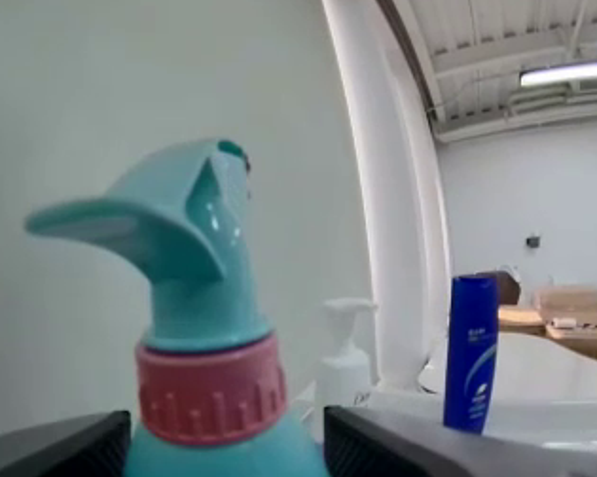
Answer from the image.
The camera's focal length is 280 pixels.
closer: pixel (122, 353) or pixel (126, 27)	Pixel (122, 353)
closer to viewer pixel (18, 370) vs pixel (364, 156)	Pixel (18, 370)
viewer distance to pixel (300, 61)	85 centimeters
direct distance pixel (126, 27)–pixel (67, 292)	38 centimeters
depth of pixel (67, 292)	21 centimeters
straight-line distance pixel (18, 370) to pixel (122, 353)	11 centimeters
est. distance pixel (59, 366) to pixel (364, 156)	119 centimeters
